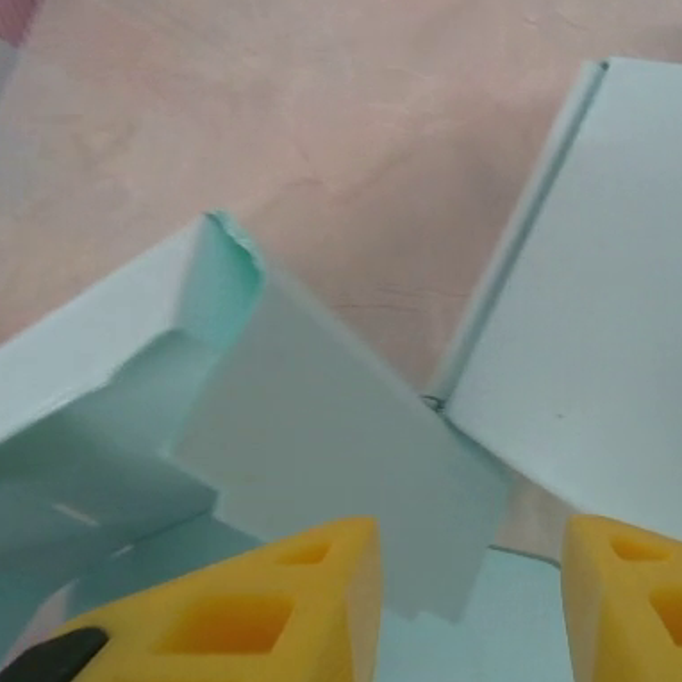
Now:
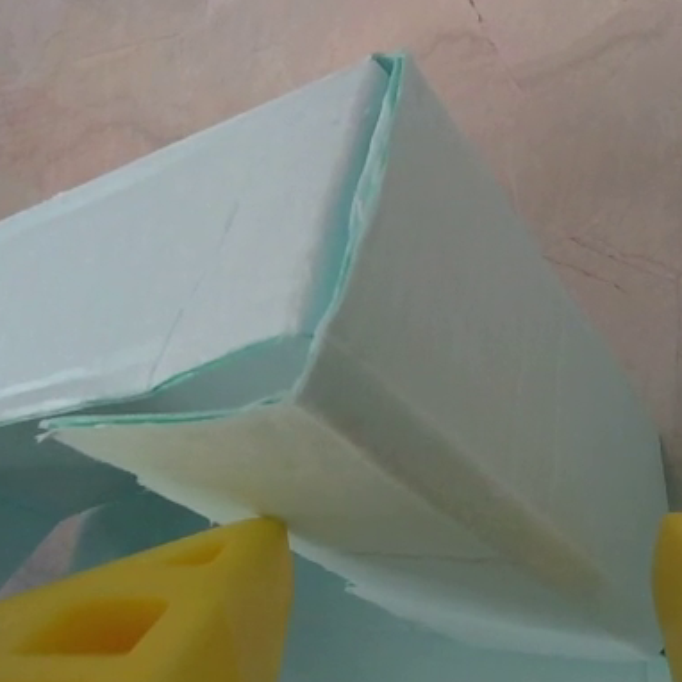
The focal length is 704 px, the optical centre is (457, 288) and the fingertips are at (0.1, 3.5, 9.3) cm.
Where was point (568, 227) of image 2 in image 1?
[377, 283]
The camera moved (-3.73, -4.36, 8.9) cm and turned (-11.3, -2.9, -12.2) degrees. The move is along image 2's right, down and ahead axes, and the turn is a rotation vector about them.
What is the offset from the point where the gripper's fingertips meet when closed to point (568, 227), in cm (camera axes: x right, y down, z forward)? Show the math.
Match in image 1: (377, 283)
Lens distortion: small
Corrected for the turn = (377, 283) rotated by (11.3, 2.9, 12.2) degrees = (429, 130)
Parallax in x = 429 - 568 = -139 px
Pixels from centre = 429 - 457 = -28 px
Depth = (focal length × move right - pixels from centre × move ahead) / parallax = (704 × (-3.73) - (-28) × 8.9) / (-139) = (-2625.92 - (-249.2)) / (-139) = -2376.72 / (-139) = 17.1 cm
Right of the camera = (x - centre x) × depth / focal length = (568 - 457) × 17.1 / 704 = 2.7 cm
Down from the camera = (y - centre y) × depth / focal length = (227 - 288) × 17.1 / 704 = -1.5 cm
Offset = (right, down, depth) - fingertips = (2.7, -1.5, 17.1) - (0.1, 3.5, 9.3) = (2.6, -5.0, 7.8) cm
Is that point where the fingertips would close? no
